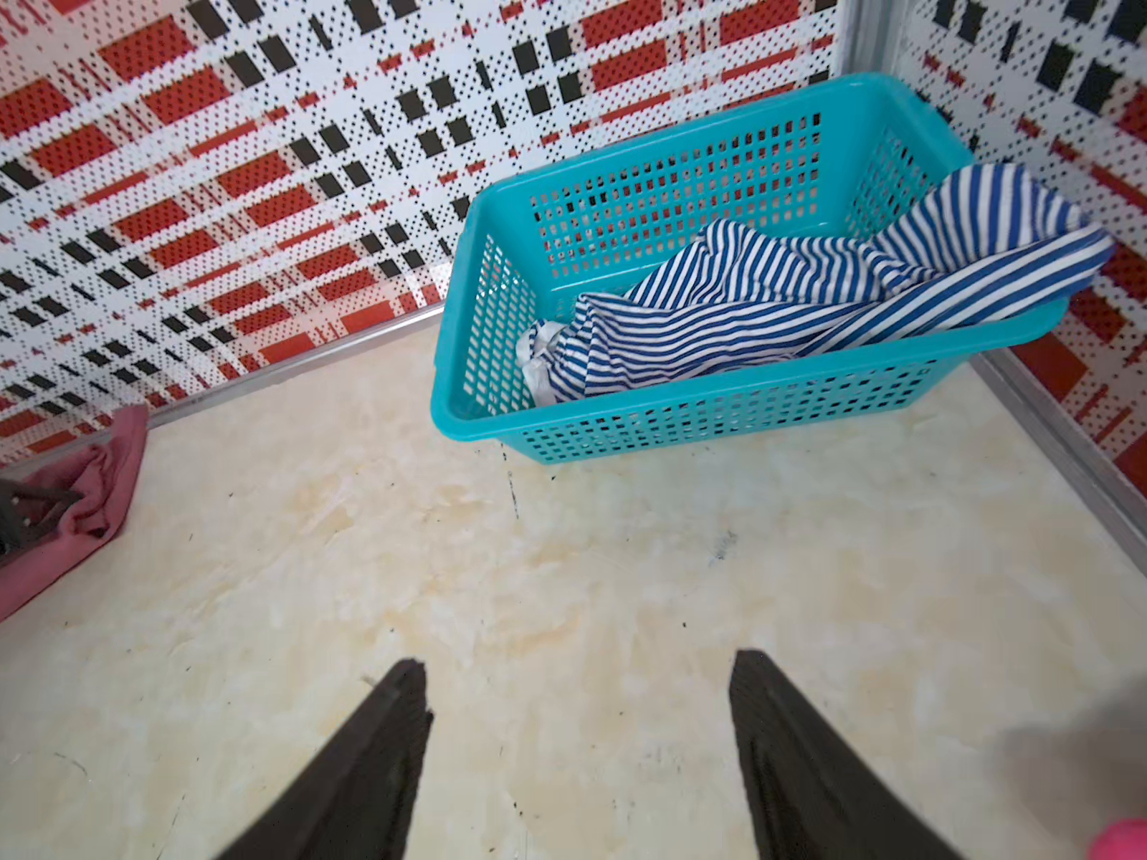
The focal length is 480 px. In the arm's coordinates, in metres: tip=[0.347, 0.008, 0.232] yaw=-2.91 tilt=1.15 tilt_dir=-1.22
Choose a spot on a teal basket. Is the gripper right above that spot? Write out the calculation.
Teal basket: pixel (701, 424)
Where the gripper would land: (683, 787)
Offset right in the picture ≈ 0.043 m
Offset up in the picture ≈ 0.187 m
Picture right, in the arm's axes = (cos(yaw), sin(yaw)) = (cos(-2.91), sin(-2.91)) = (-0.973, -0.230)
Picture up, in the arm's axes = (-sin(yaw), cos(yaw)) = (0.230, -0.973)
Move = offset right · picture right + offset up · picture up = 0.043 · (-0.973, -0.230) + 0.187 · (0.230, -0.973) = (0.001, -0.192) m
Goal = tip + move = (0.347, 0.008) + (0.001, -0.192) = (0.348, -0.184) m
Length of the move = √(0.001² + (-0.192)²) = 0.192 m
Lined up (within 0.02 m)? 0.192 ≥ 0.02, so no
